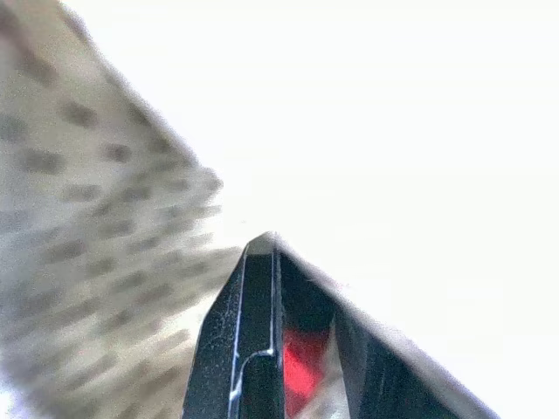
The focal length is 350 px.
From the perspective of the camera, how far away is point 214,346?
0.068 metres

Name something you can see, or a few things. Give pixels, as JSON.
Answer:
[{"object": "marker", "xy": [301, 367]}]

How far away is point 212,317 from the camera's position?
2.92 inches

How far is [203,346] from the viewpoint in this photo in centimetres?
7.0

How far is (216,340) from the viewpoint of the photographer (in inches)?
2.72
